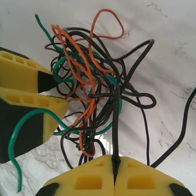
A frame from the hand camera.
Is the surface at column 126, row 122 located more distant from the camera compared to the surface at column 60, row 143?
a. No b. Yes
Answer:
a
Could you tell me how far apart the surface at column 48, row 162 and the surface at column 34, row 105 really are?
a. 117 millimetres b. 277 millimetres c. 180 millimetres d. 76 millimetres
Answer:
a
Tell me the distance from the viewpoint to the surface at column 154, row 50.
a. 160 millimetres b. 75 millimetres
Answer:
a
